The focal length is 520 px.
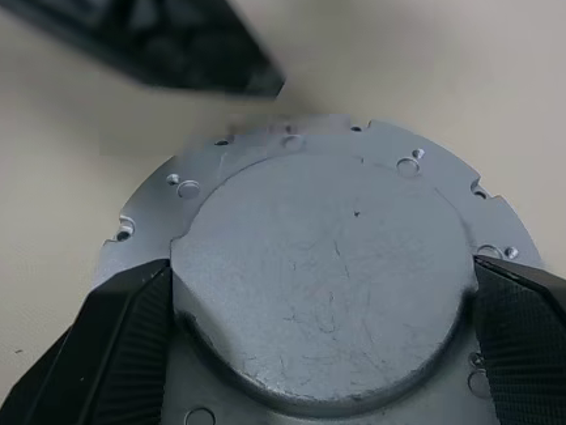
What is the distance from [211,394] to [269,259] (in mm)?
26

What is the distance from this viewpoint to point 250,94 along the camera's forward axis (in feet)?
0.373

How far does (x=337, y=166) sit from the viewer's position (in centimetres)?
11.2

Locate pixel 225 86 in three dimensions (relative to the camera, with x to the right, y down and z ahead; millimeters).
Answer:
(-12, -26, 108)

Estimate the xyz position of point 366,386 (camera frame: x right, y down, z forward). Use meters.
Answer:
(0.014, 0.029, 0.085)

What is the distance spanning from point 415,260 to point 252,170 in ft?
0.126

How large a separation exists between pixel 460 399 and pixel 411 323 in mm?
15

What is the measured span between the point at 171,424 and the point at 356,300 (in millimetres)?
39

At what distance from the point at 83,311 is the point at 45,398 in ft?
0.052

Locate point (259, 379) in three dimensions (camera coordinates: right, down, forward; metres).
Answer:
(-0.004, 0.028, 0.086)

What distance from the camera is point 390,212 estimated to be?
10.5 centimetres

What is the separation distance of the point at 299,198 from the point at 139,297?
41mm

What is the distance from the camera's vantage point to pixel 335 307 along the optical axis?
0.093 meters

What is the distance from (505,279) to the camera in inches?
3.44

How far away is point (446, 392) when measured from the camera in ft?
0.296

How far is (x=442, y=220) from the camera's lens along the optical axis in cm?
10.4

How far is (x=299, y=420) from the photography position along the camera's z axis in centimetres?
8.6

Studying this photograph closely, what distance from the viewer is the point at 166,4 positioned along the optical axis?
9.4 cm
